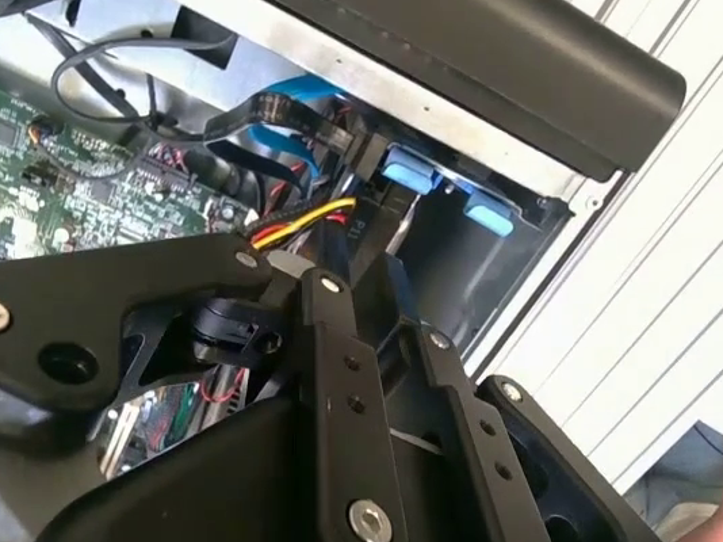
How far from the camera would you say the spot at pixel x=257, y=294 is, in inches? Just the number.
4.1
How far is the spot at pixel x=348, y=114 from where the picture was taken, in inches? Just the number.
6.6
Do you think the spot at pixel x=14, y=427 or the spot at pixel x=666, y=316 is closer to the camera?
spot at pixel x=14, y=427
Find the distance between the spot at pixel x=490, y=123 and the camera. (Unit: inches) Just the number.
6.3
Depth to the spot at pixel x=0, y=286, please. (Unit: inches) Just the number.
2.7
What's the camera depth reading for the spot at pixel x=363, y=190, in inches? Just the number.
7.2
